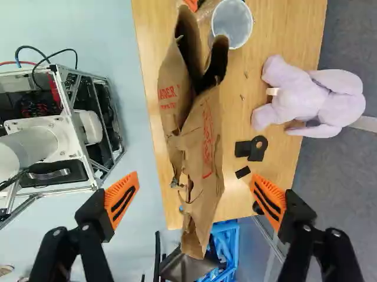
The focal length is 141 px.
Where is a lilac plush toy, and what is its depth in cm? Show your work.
Location: (318, 101)
Edges: (302, 135), (317, 70)
Size in pixels = sqrt((317 - 302)^2 + (135 - 70)^2) = 67 px
Actual size ≈ 20.0 cm
Depth = focal length * actual size / size in pixels = 141 * 20.0 / 67 = 42.1 cm
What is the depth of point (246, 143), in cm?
53.3
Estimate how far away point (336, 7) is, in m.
0.42
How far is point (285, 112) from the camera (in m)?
0.41
